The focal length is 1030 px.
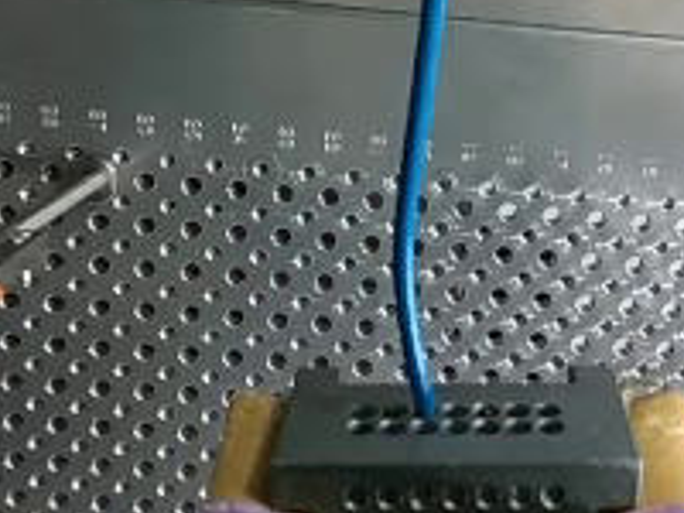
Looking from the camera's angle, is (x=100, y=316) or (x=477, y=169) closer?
(x=477, y=169)

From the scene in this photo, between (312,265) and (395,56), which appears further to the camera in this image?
(312,265)

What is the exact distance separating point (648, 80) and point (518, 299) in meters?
0.112

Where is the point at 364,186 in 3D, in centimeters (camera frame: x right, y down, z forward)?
(1.0, -3.1, 45.5)

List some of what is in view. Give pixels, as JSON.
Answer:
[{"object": "dark grey connector block", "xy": [442, 453]}]

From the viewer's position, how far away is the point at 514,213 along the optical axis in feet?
1.492

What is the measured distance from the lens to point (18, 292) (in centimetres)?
48.2

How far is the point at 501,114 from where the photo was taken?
17.34 inches

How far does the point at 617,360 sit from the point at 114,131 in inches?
9.73

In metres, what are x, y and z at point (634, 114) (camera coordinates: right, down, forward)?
(0.126, -0.061, 0.435)

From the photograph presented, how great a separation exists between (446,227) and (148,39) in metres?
0.149

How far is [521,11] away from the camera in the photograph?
428 millimetres

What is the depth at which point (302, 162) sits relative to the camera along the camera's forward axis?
454 millimetres

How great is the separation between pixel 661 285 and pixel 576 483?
0.361 meters

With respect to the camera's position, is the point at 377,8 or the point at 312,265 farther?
the point at 312,265

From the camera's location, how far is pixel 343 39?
43.7 cm

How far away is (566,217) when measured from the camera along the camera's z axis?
0.451 meters

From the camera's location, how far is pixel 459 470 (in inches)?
4.56
